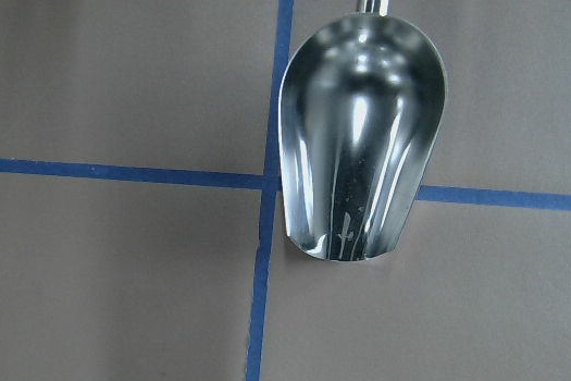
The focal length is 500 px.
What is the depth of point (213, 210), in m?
0.351
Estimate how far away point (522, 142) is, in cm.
32.6
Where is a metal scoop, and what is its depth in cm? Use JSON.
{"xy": [363, 135], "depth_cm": 30.7}
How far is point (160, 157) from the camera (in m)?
0.355
